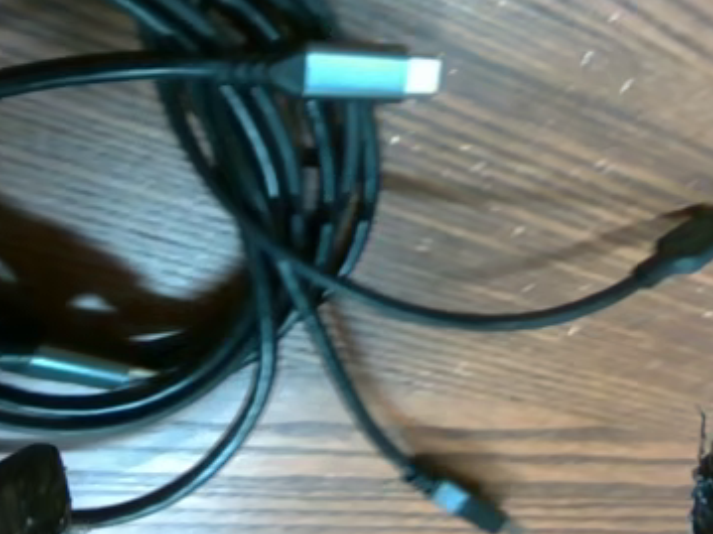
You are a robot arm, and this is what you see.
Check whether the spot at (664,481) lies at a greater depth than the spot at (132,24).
Yep

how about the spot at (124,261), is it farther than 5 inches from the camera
Yep

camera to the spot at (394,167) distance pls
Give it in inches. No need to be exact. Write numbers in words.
Six inches

